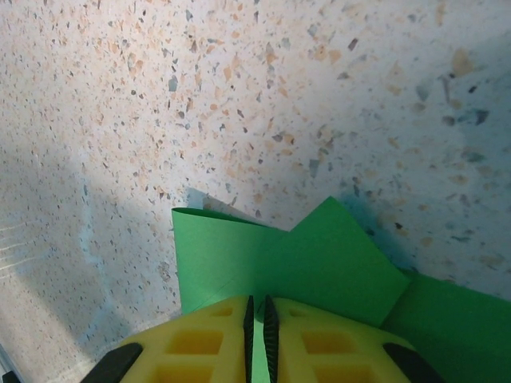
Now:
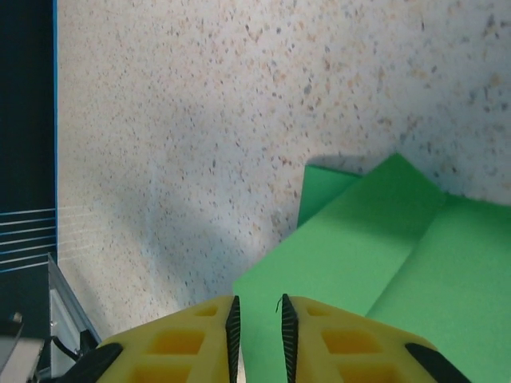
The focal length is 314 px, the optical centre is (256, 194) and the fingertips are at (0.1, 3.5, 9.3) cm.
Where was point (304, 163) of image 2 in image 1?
[185, 197]
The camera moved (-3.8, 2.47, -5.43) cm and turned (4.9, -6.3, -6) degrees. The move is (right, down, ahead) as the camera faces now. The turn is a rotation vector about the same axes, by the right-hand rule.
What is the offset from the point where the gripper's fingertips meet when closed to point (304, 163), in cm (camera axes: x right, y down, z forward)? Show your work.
In image 1: (185, 197)
Lens distortion: small
Corrected for the turn = (185, 197) rotated by (-4.9, 6.3, 6) degrees = (219, 218)
Parallax in x = 219 - 304 = -85 px
Pixels from centre = 219 - 256 = -37 px
Depth = (focal length * move right - pixels from centre * move ahead) / parallax = (314 * (-3.8) - (-37) * (-5.43)) / (-85) = (-1193.2 - 200.91) / (-85) = -1394.11 / (-85) = 16.4 cm
Right of the camera = (x - centre x) * depth / focal length = (304 - 256) * 16.4 / 314 = 2.5 cm
Down from the camera = (y - centre y) * depth / focal length = (163 - 194) * 16.4 / 314 = -1.6 cm
Offset = (right, down, depth) - fingertips = (2.5, -1.6, 16.4) - (0.1, 3.5, 9.3) = (2.4, -5.1, 7.1) cm
Between the fingers? no
